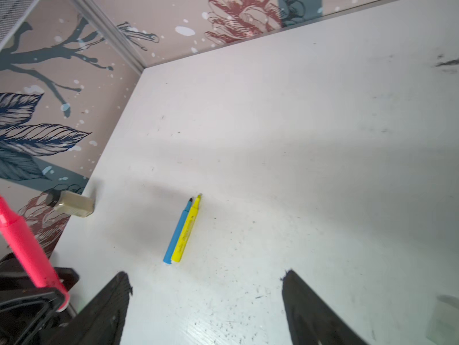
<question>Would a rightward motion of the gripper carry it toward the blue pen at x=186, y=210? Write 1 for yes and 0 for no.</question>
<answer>0</answer>
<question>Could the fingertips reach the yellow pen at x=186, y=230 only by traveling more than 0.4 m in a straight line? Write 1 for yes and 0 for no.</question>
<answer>0</answer>
